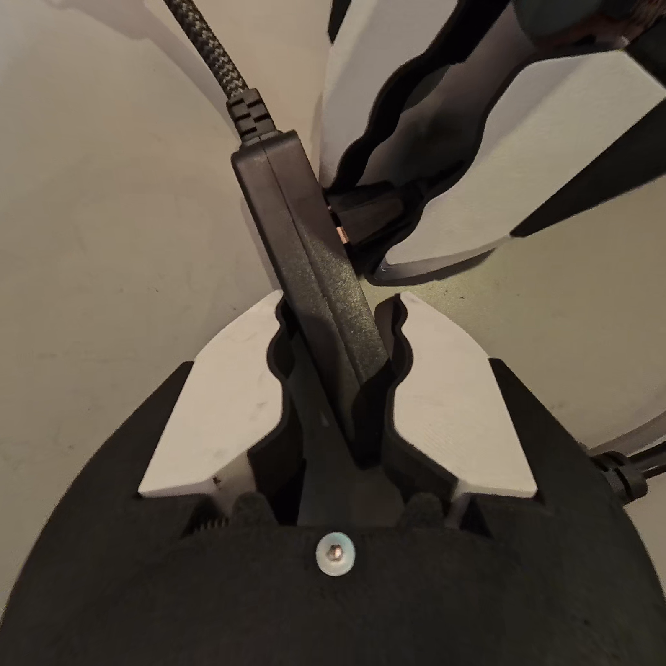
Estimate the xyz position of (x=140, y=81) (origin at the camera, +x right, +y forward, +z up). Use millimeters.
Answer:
(-83, 146, 110)

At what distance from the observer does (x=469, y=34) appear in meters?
0.08

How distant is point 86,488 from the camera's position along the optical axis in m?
0.07

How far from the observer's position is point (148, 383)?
15.1 cm

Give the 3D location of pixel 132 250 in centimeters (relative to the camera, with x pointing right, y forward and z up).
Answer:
(-8.6, 14.9, 3.7)

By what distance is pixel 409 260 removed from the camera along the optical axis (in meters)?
0.12

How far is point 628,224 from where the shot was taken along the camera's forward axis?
0.457 feet

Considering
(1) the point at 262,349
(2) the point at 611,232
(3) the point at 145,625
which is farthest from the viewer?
(2) the point at 611,232

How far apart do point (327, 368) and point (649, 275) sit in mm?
147

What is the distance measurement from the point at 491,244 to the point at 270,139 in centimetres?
7.9

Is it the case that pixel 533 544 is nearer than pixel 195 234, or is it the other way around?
pixel 533 544

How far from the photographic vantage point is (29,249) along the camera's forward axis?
0.15 m

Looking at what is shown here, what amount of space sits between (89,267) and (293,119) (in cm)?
11.0

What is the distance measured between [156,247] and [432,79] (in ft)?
0.43

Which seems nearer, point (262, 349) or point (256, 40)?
point (262, 349)

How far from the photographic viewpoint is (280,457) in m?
0.07

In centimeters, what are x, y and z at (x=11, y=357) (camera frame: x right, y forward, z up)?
(-13.8, 15.3, -1.0)

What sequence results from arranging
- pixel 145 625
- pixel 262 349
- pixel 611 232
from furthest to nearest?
pixel 611 232, pixel 262 349, pixel 145 625

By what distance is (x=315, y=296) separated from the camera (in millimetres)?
111

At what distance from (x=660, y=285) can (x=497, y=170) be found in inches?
4.51

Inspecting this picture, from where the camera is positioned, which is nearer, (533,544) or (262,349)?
(533,544)

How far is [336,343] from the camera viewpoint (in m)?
0.11

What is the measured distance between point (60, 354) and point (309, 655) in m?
0.16
